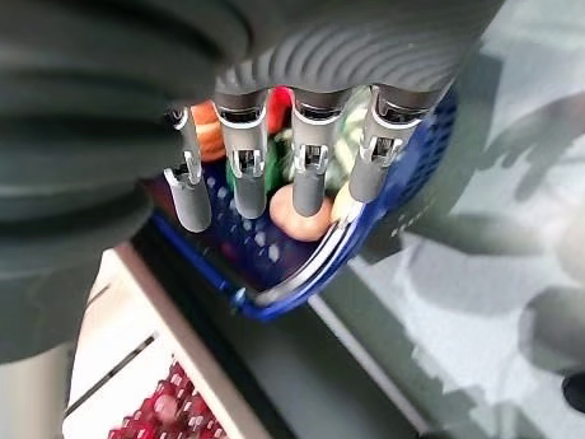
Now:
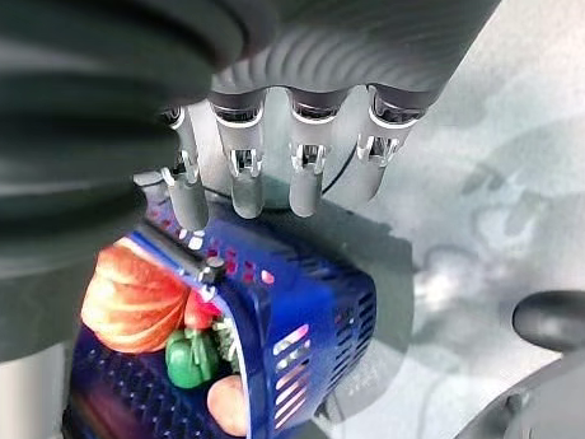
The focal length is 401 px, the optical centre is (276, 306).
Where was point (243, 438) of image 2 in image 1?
[309, 242]
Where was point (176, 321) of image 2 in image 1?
hidden
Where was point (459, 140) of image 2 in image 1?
out of view
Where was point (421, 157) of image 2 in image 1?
out of view
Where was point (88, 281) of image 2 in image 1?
on the gripper
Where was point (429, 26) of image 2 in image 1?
on the gripper
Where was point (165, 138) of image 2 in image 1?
on the gripper
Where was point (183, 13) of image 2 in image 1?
on the gripper
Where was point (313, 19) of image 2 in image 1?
on the gripper
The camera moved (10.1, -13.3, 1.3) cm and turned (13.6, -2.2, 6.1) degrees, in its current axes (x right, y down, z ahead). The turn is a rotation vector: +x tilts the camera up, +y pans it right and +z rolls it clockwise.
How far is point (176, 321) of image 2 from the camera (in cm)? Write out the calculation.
In image 1: hidden, so can't triangulate
Depth ≈ 57.4 cm
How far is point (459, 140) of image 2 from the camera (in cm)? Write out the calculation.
In image 1: out of view, so can't triangulate
Depth ≈ 52.0 cm
